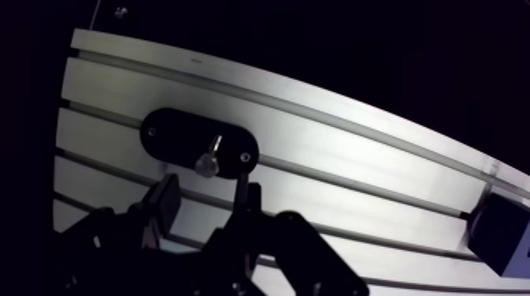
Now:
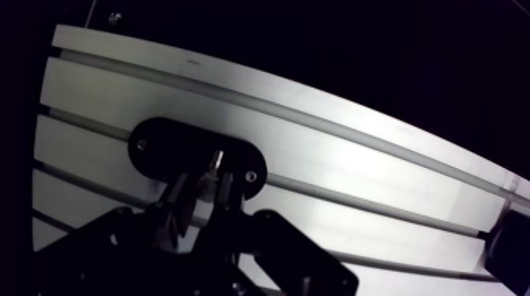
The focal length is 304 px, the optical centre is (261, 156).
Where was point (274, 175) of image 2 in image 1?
[265, 156]
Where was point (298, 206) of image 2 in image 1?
[287, 183]
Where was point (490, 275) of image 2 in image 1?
[473, 255]
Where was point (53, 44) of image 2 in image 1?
[71, 46]
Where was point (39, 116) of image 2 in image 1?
[60, 109]
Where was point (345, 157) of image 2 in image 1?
[330, 141]
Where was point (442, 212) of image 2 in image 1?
[421, 192]
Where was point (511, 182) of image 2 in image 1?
[491, 166]
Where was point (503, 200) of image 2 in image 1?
[483, 182]
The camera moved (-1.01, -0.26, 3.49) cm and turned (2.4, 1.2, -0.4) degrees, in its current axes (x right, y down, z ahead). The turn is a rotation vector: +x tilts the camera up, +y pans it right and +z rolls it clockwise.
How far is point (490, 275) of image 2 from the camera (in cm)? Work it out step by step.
Match in image 1: (473, 255)
Lens distortion: too large to triangulate
Estimated depth ≈ 26.8 cm
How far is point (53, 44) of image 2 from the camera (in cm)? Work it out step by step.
Match in image 1: (71, 46)
Lens distortion: too large to triangulate
Estimated depth ≈ 19.6 cm
